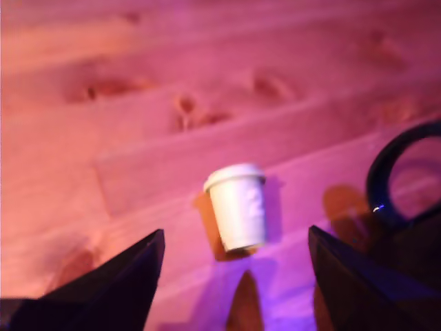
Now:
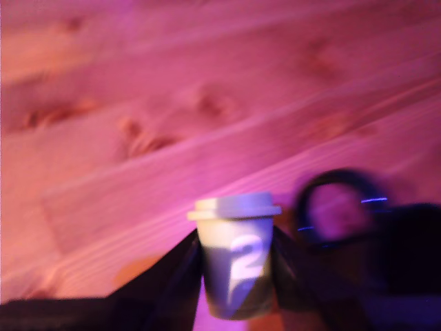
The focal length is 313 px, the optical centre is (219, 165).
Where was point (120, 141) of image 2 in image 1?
[173, 115]
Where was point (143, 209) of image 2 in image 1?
[196, 179]
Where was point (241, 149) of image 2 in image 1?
[300, 128]
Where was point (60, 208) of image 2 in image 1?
[112, 172]
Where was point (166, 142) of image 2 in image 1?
[220, 118]
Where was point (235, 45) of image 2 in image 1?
[289, 36]
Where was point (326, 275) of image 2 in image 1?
on the gripper
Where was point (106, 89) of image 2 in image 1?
[161, 70]
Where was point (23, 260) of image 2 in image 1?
[70, 219]
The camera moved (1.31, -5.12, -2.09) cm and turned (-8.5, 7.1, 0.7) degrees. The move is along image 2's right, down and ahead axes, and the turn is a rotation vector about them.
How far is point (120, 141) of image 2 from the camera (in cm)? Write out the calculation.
Match in image 1: (173, 115)
Lens distortion: small
Without the rotation = (173, 115) rotated by (8.5, -7.1, -0.7) degrees = (129, 65)
Parallax in y = 65 - 141 = -76 px
Pixels from centre = 65 - 165 = -100 px
Depth = (focal length * move down - pixels from centre * move ahead) / parallax = (313 * (-5.12) - (-100) * (-2.09)) / (-76) = (-1602.56 - 209) / (-76) = -1811.56 / (-76) = 23.8 cm
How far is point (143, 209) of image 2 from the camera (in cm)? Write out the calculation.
Match in image 1: (196, 179)
Lens distortion: small
Without the rotation = (196, 179) rotated by (8.5, -7.1, -0.7) degrees = (156, 133)
Parallax in y = 133 - 209 = -76 px
Pixels from centre = 133 - 165 = -32 px
Depth = (focal length * move down - pixels from centre * move ahead) / parallax = (313 * (-5.12) - (-32) * (-2.09)) / (-76) = (-1602.56 - 66.88) / (-76) = -1669.44 / (-76) = 22.0 cm
